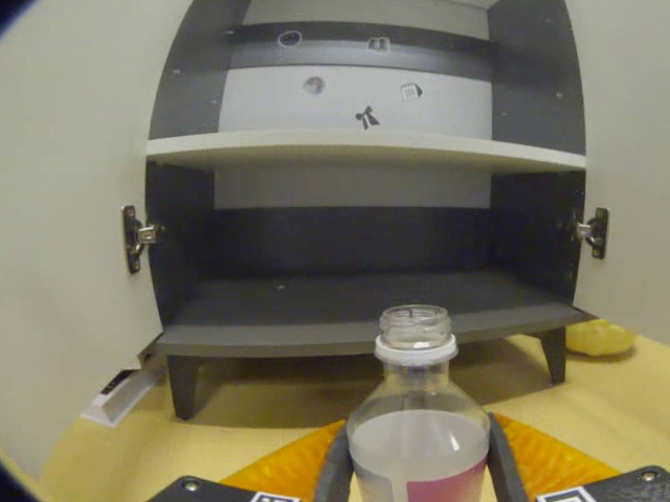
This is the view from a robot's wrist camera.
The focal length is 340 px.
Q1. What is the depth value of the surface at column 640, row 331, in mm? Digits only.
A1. 231

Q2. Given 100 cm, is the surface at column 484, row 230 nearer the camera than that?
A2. yep

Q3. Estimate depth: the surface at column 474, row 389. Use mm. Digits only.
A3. 395

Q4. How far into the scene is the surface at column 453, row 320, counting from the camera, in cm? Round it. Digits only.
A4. 35

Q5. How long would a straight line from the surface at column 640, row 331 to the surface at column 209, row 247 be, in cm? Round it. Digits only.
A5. 61

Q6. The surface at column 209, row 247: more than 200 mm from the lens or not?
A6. yep

